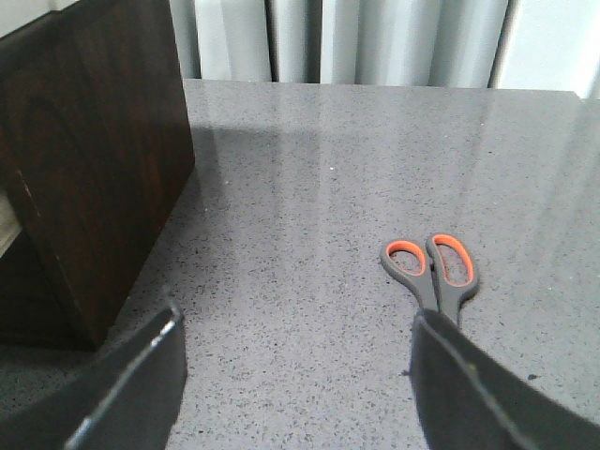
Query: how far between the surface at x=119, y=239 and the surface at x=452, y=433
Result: 30.4 centimeters
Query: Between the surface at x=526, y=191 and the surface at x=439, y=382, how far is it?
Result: 43.6 centimeters
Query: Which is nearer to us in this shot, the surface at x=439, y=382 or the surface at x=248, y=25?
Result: the surface at x=439, y=382
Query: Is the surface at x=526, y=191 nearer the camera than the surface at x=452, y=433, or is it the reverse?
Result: the surface at x=452, y=433
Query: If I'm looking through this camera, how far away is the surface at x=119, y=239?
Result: 34.3 centimeters
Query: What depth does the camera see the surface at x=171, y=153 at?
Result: 43.4 centimeters
